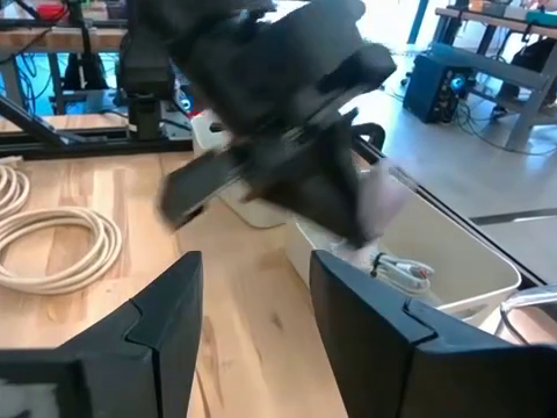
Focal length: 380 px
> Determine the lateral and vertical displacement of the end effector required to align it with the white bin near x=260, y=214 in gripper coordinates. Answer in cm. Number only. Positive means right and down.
[2.7, 11.6]
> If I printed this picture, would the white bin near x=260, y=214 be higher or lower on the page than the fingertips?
higher
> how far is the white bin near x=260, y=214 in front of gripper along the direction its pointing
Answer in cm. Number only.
33.3
